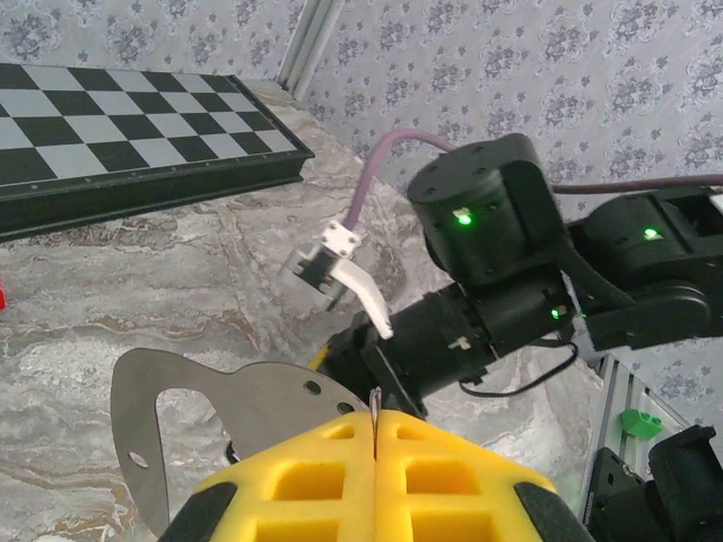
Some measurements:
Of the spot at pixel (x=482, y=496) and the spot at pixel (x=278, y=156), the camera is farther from the spot at pixel (x=278, y=156).
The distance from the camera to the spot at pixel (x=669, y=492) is 38 cm.
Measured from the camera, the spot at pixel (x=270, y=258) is 47 cm away.
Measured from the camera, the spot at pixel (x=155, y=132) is 45 cm away.
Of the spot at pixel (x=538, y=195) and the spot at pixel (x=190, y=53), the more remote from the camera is the spot at pixel (x=190, y=53).
